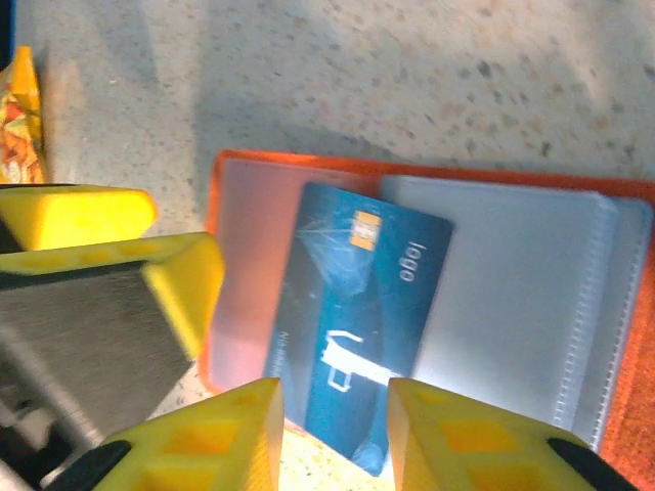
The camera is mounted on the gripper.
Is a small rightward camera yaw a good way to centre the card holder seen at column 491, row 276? yes
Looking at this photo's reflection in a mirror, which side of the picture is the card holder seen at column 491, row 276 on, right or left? left
